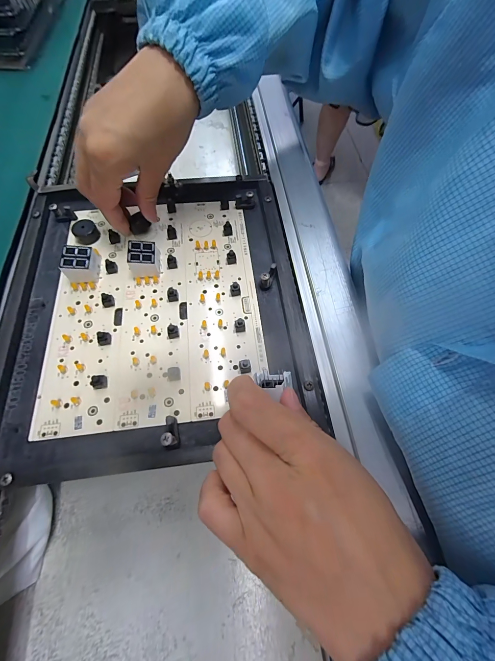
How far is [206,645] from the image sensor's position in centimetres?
22.8

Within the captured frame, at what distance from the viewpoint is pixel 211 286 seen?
0.827 ft

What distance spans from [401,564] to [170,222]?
294mm

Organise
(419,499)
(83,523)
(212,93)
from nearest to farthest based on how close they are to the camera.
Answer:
(419,499) → (212,93) → (83,523)

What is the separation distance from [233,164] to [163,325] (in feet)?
1.24

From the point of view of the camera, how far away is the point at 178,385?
0.697ft

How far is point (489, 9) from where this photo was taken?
14.8 centimetres

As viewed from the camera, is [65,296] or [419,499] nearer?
[419,499]

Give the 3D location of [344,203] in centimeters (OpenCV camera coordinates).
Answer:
(46.1, -60.3, 136.2)

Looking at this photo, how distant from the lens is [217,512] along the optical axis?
0.14m

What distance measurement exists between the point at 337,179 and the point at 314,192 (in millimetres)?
1545

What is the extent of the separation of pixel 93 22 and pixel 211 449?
737 mm

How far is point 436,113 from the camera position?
18.3cm

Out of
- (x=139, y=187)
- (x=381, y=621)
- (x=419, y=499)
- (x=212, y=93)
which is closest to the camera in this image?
(x=381, y=621)

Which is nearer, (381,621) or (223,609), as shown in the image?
(381,621)

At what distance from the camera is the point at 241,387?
0.14 m

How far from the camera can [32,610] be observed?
0.24m

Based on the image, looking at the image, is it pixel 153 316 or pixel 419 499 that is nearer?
pixel 419 499

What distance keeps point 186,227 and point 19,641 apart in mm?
372

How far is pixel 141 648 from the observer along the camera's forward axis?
0.748ft

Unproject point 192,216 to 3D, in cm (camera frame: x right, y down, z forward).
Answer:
(-5.5, -11.4, 28.8)

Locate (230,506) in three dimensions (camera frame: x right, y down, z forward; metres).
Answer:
(-0.008, 0.085, 0.139)

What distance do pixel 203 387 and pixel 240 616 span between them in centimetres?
19.7
